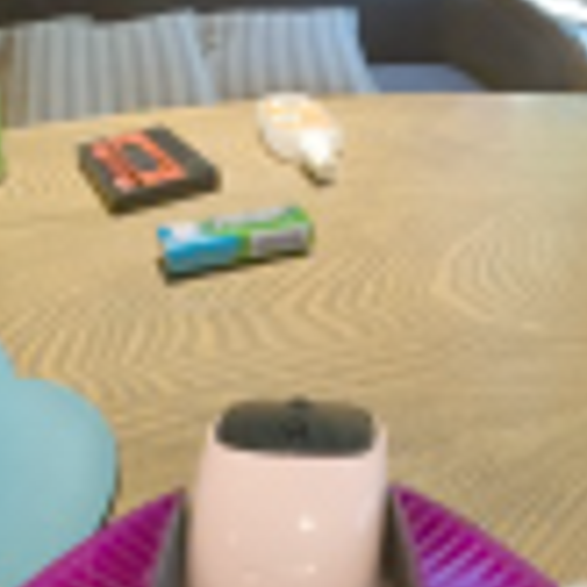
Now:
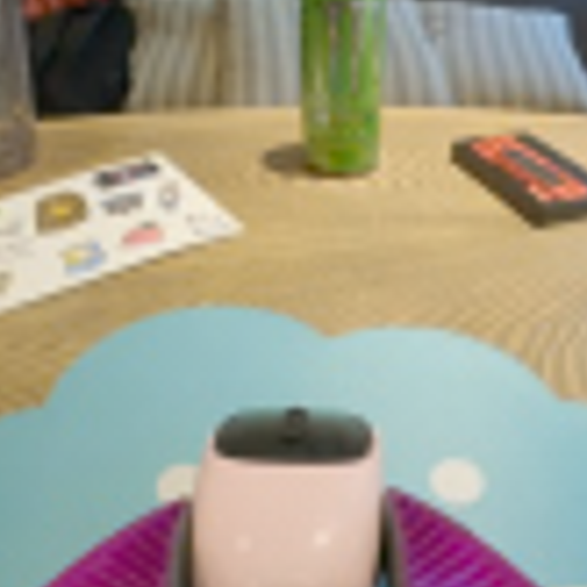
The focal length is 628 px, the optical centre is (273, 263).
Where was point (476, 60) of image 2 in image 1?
[247, 67]
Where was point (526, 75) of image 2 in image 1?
[296, 74]
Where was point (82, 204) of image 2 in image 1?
out of view
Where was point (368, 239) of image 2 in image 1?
out of view
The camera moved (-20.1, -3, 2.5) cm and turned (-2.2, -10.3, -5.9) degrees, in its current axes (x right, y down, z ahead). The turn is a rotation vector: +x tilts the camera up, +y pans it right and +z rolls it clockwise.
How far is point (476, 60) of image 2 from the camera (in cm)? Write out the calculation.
Same point in image 1: (247, 67)
Lens distortion: too large to triangulate
Depth ≈ 119.0 cm
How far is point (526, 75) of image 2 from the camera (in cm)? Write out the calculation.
Same point in image 1: (296, 74)
Lens distortion: too large to triangulate
Depth ≈ 114.9 cm
